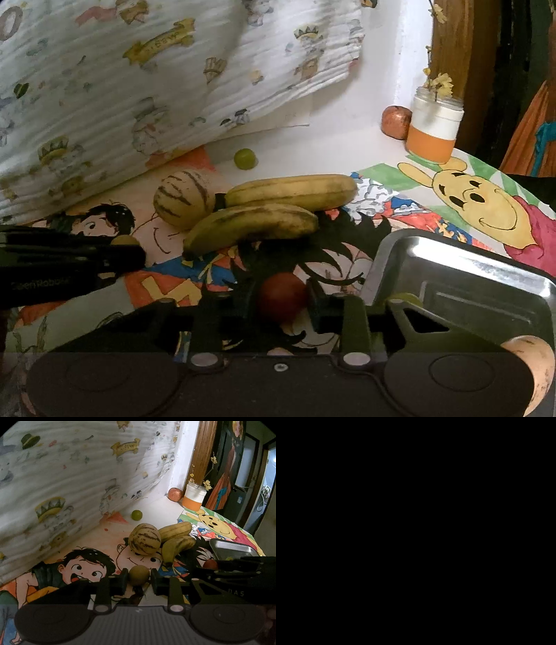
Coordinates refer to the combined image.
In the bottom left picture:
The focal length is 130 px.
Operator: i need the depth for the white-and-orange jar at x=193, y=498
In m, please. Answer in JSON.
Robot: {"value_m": 0.435}
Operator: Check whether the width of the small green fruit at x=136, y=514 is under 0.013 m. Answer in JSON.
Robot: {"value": false}
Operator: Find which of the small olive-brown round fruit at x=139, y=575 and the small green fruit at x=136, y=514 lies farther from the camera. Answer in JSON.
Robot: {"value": "small green fruit"}
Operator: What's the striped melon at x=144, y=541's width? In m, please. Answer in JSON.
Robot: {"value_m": 0.051}
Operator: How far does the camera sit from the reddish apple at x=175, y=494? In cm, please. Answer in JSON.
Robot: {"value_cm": 49.1}
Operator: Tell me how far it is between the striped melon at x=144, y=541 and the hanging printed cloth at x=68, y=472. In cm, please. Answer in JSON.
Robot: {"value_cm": 13.5}
